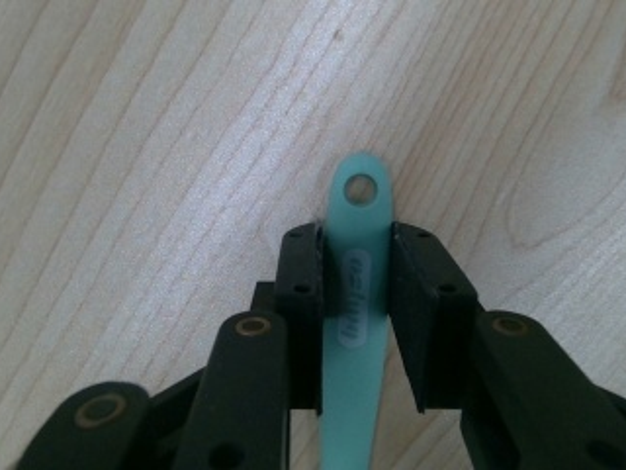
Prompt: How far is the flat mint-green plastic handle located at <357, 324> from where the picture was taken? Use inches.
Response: 3.6

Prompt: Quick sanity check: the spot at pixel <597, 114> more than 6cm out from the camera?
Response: yes

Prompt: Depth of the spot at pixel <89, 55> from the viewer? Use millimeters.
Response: 104

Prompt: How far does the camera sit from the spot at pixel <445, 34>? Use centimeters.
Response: 10.0

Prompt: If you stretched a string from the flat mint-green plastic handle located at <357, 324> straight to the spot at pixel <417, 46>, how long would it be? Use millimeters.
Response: 67

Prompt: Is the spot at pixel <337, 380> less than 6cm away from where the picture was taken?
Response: no

